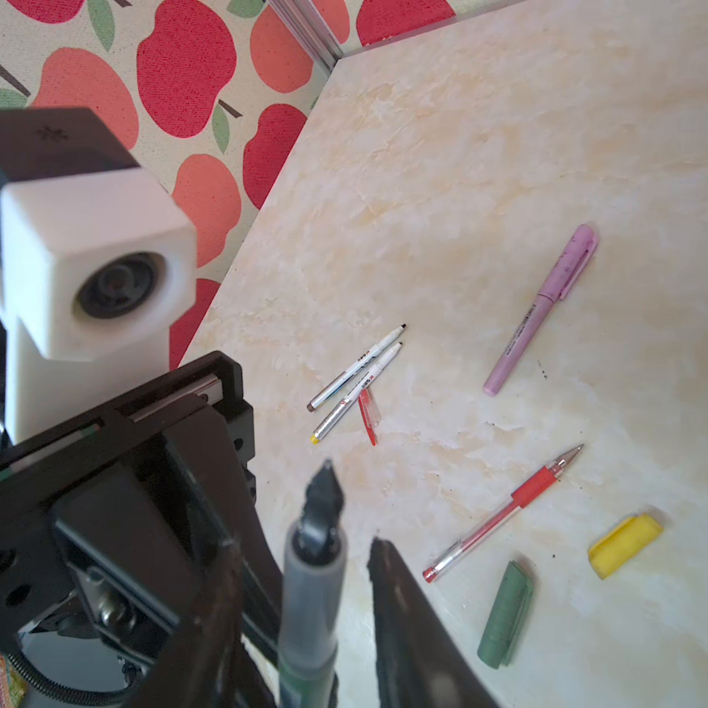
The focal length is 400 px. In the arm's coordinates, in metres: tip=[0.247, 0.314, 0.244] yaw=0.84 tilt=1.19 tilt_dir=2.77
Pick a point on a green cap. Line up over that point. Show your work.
Green cap: pixel (505, 612)
Spot straight below the gripper: (551, 592)
Error right in the image: about -0.027 m
Error up in the image: about -0.009 m
Image right, in the arm's axes = (cos(yaw), sin(yaw)) = (cos(0.84), sin(0.84)) = (0.667, 0.745)
Image up, in the arm's axes = (-sin(yaw), cos(yaw)) = (-0.745, 0.667)
Move = error right * image right + error up * image up = -0.027 * (0.667, 0.745) + (-0.009) * (-0.745, 0.667) = (-0.011, -0.026) m
Target = tip + move = (0.247, 0.314) + (-0.011, -0.026) = (0.236, 0.288) m
Distance to move = sqrt((-0.011)^2 + (-0.026)^2) = 0.028 m
Lined up before moving (within 0.02 m)? 0.028 >= 0.02, so no
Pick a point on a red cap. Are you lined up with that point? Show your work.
Red cap: pixel (369, 418)
Spot straight below the gripper: (551, 592)
Error right in the image: about -0.113 m
Error up in the image: about 0.136 m
Image right, in the arm's axes = (cos(yaw), sin(yaw)) = (cos(0.84), sin(0.84)) = (0.667, 0.745)
Image up, in the arm's axes = (-sin(yaw), cos(yaw)) = (-0.745, 0.667)
Move = error right * image right + error up * image up = -0.113 * (0.667, 0.745) + 0.136 * (-0.745, 0.667) = (-0.177, 0.007) m
Target = tip + move = (0.247, 0.314) + (-0.177, 0.007) = (0.070, 0.321) m
Distance to move = sqrt((-0.177)^2 + 0.007^2) = 0.177 m
Lined up (within 0.02 m)? 0.177 >= 0.02, so no
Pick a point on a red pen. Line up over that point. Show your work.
Red pen: pixel (505, 512)
Spot straight below the gripper: (551, 592)
Error right in the image: about -0.013 m
Error up in the image: about 0.043 m
Image right, in the arm's axes = (cos(yaw), sin(yaw)) = (cos(0.84), sin(0.84)) = (0.667, 0.745)
Image up, in the arm's axes = (-sin(yaw), cos(yaw)) = (-0.745, 0.667)
Move = error right * image right + error up * image up = -0.013 * (0.667, 0.745) + 0.043 * (-0.745, 0.667) = (-0.041, 0.019) m
Target = tip + move = (0.247, 0.314) + (-0.041, 0.019) = (0.206, 0.333) m
Distance to move = sqrt((-0.041)^2 + 0.019^2) = 0.045 m
Lined up before moving (within 0.02 m)? 0.045 >= 0.02, so no
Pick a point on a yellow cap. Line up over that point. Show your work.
Yellow cap: pixel (625, 544)
Spot straight below the gripper: (551, 592)
Error right in the image: about 0.046 m
Error up in the image: about 0.019 m
Image right, in the arm's axes = (cos(yaw), sin(yaw)) = (cos(0.84), sin(0.84)) = (0.667, 0.745)
Image up, in the arm's axes = (-sin(yaw), cos(yaw)) = (-0.745, 0.667)
Move = error right * image right + error up * image up = 0.046 * (0.667, 0.745) + 0.019 * (-0.745, 0.667) = (0.017, 0.047) m
Target = tip + move = (0.247, 0.314) + (0.017, 0.047) = (0.264, 0.361) m
Distance to move = sqrt(0.017^2 + 0.047^2) = 0.050 m
Lined up before moving (within 0.02 m)? 0.050 >= 0.02, so no
